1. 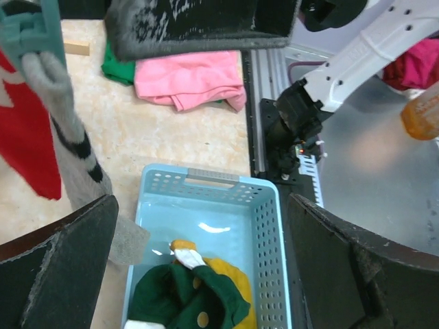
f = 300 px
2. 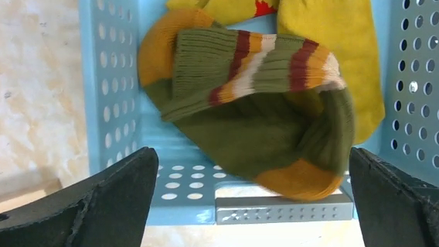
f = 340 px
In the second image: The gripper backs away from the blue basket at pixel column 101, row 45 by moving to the right.
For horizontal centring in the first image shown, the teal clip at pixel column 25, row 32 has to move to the right.
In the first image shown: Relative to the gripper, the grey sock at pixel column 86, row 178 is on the left.
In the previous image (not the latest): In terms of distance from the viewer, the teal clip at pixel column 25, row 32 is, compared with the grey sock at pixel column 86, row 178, closer.
